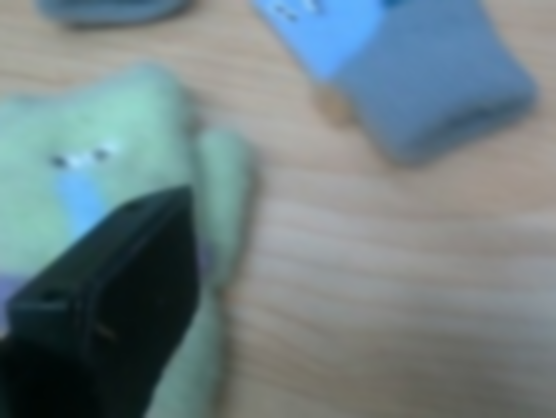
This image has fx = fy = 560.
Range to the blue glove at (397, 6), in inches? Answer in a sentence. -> The blue glove at (397, 6) is at a depth of 7.7 in.
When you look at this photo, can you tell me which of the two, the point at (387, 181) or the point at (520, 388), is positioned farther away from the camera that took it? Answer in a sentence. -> Of the point at (387, 181) and the point at (520, 388), the camera is farther from the point at (387, 181).
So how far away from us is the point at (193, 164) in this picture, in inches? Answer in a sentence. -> The distance between the camera and the point at (193, 164) comes out to 6.7 in.
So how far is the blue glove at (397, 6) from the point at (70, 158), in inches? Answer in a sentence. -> Between the blue glove at (397, 6) and the point at (70, 158), the distance is 4.7 in.
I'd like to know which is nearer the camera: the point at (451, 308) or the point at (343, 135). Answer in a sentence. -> Depth-wise, of the point at (451, 308) and the point at (343, 135), the nearer is the point at (451, 308).
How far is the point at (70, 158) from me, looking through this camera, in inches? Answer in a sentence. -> By my estimate, the point at (70, 158) is 6.6 in from the camera.
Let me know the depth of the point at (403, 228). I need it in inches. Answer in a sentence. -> The range from the camera to the point at (403, 228) is 6.7 in.
